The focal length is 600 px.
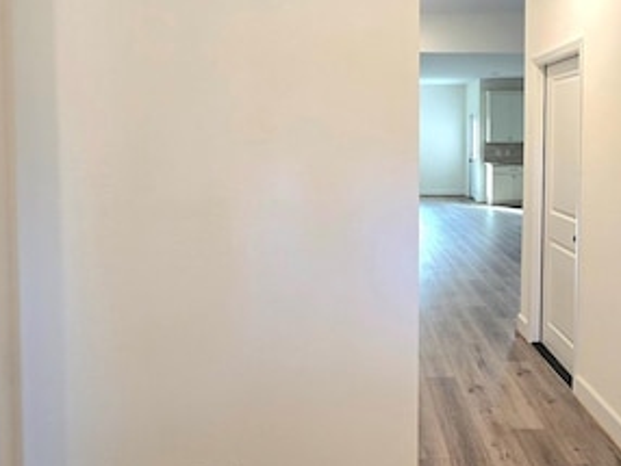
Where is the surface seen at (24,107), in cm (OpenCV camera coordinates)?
(-85, -39, 182)

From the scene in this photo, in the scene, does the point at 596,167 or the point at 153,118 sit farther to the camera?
the point at 596,167

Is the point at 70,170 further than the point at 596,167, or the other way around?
the point at 596,167

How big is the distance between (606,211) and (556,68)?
1.24 m

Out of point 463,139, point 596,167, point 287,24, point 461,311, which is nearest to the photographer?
point 287,24

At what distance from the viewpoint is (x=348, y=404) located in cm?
190

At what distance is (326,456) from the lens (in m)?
1.93

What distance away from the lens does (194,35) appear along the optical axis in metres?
1.76

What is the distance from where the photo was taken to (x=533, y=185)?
4163mm

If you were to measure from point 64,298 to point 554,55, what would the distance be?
3.09 m

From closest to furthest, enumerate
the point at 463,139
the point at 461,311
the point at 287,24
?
the point at 287,24 → the point at 461,311 → the point at 463,139

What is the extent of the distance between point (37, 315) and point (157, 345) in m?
0.37

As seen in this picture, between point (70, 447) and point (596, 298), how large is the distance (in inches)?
99.4

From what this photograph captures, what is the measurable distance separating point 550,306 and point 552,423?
1103 mm

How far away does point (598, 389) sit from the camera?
3.11 m

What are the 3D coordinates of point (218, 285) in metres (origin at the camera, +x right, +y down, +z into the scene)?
(-0.27, 0.15, 1.88)

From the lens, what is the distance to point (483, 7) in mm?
6182

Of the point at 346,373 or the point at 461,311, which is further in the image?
the point at 461,311

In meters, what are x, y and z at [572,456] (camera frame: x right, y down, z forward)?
(1.19, 0.99, 2.78)

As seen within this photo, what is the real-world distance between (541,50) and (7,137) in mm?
3225

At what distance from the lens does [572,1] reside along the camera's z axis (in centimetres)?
319

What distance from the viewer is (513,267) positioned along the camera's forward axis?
256 inches

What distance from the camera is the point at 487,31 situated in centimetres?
657
